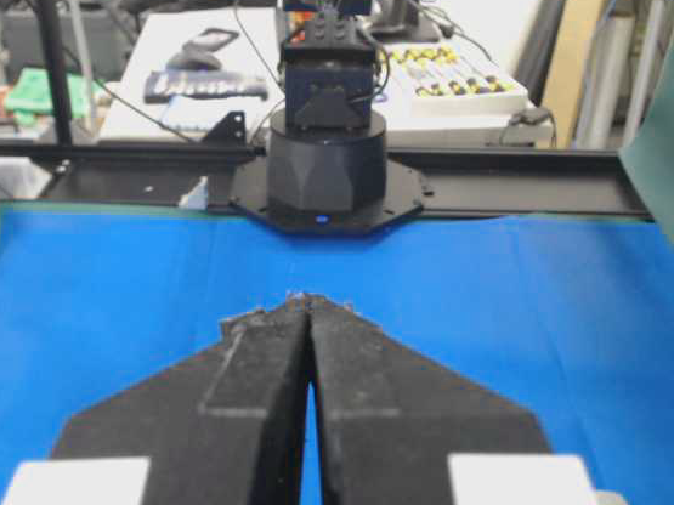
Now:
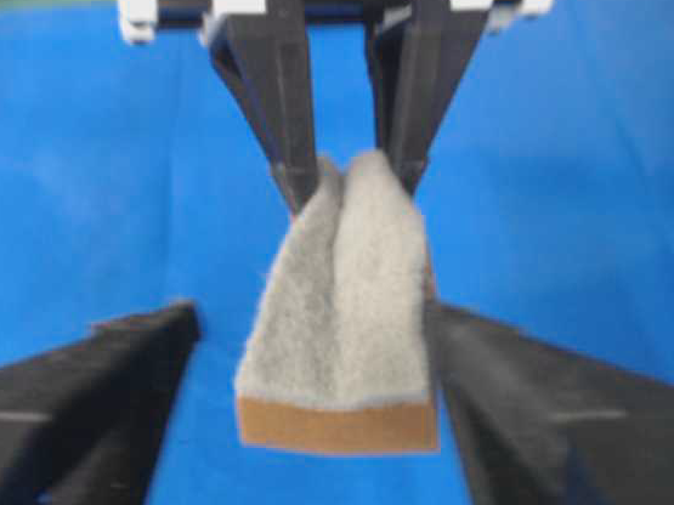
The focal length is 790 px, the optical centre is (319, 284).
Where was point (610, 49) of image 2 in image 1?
[543, 286]
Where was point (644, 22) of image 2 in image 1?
[570, 272]
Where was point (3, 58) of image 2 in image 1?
[67, 243]
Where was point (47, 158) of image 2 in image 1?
[96, 313]
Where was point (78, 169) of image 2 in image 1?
[119, 323]
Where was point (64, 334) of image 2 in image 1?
hidden
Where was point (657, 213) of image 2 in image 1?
[573, 398]
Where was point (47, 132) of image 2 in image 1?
[98, 296]
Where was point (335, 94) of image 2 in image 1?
[329, 294]
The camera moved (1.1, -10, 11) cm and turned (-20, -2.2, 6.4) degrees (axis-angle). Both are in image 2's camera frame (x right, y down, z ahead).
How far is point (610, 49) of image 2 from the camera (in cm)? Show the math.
Same point in image 1: (543, 286)
Lens distortion: small
Corrected for the turn = (543, 286) rotated by (20, 2.2, -6.4) degrees = (576, -32)
Shift in y = -32 − 49 = -81 px
Pixels from centre = -32 − 284 = -316 px
Depth = (focal length × move down − pixels from centre × move ahead) / shift = (790 × (-10) − (-316) × 11) / (-81) = (-7900 − (-3476)) / (-81) = -4424 / (-81) = 54.6 cm
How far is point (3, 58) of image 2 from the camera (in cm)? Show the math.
Same point in image 1: (67, 243)
Lens distortion: small
Corrected for the turn = (67, 243) rotated by (20, 2.2, -6.4) degrees = (63, -18)
Shift in y = -18 − 58 = -76 px
Pixels from centre = -18 − 284 = -302 px
Depth = (focal length × move down − pixels from centre × move ahead) / shift = (790 × (-10) − (-302) × 11) / (-76) = (-7900 − (-3322)) / (-76) = -4578 / (-76) = 60.2 cm
